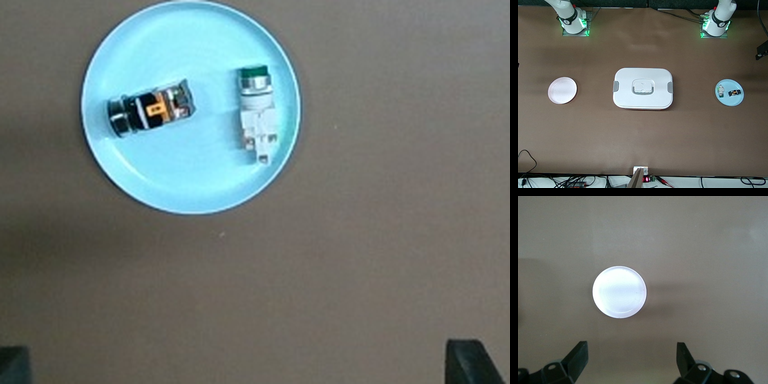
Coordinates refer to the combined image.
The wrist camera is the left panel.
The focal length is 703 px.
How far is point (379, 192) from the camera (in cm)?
62.9
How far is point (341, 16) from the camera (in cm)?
60.4
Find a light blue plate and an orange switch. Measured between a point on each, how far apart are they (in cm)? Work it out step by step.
Light blue plate: pixel (194, 172), depth ≈ 61.5 cm
Orange switch: pixel (152, 113), depth ≈ 58.0 cm
Difference in the image plane ≈ 6.1 cm
Depth difference = 61.5 - 58.0 = 3.5 cm
Distance = sqrt(difference in the image plane^2 + depth difference^2) = sqrt(6.1^2 + 3.5^2) = 7.0 cm
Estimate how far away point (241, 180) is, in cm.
61.5
